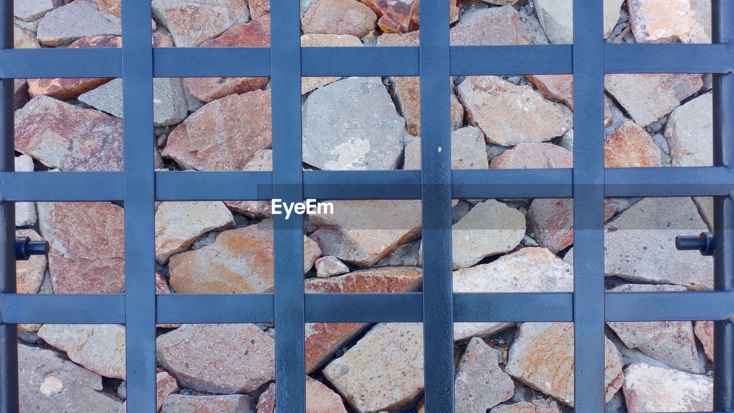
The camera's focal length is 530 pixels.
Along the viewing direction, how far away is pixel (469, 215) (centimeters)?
I'd say 53.4 cm.
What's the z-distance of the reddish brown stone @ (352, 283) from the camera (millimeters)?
530 mm, roughly.
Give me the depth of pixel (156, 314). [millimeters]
Its depth is about 363 mm.
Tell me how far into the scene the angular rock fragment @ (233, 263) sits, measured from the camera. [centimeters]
That's 53.4 cm.
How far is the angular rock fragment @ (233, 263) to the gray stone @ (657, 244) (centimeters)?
Best guess: 42.3 cm.
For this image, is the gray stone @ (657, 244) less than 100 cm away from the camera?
Yep
